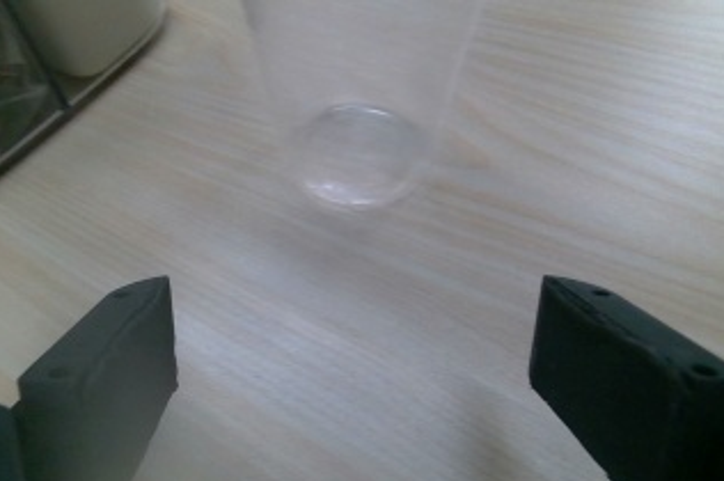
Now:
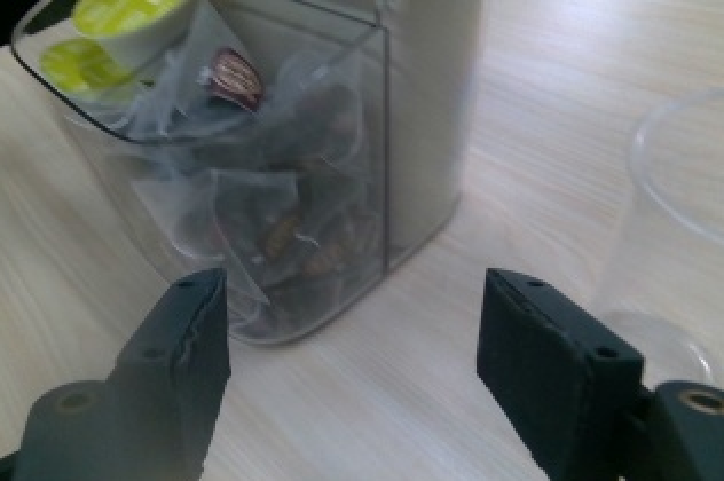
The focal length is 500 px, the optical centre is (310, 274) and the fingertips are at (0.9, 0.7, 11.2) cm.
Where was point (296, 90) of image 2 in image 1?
out of view
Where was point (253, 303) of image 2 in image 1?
out of view
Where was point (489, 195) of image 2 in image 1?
[204, 12]
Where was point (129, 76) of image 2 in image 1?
out of view
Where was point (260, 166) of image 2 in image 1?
out of view
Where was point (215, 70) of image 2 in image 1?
out of view
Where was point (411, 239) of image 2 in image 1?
[99, 67]
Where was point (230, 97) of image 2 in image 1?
out of view
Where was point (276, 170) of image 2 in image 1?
out of view
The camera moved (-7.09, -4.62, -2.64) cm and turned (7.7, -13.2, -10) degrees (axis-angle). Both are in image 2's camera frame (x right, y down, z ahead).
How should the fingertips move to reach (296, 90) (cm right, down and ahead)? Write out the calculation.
Match in image 1: out of view, so can't triangulate
Depth ≈ 14.8 cm
Right of the camera = (x − centre x) × depth / focal length = (296 − 310) × 14.8 / 500 = -0.4 cm
Down from the camera = (y − centre y) × depth / focal length = (90 − 274) × 14.8 / 500 = -5.4 cm
Offset = (right, down, depth) − fingertips = (-0.4, -5.4, 14.8) − (0.9, 0.7, 11.2) = (-1.3, -6.1, 3.6) cm
Between the fingers? no
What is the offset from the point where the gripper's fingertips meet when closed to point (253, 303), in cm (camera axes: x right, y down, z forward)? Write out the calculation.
Match in image 1: out of view, so can't triangulate
Depth ≈ 19.9 cm
Right of the camera = (x − centre x) × depth / focal length = (253 − 310) × 19.9 / 500 = -2.3 cm
Down from the camera = (y − centre y) × depth / focal length = (303 − 274) × 19.9 / 500 = 1.2 cm
Offset = (right, down, depth) − fingertips = (-2.3, 1.2, 19.9) − (0.9, 0.7, 11.2) = (-3.2, 0.5, 8.7) cm
Between the fingers? no
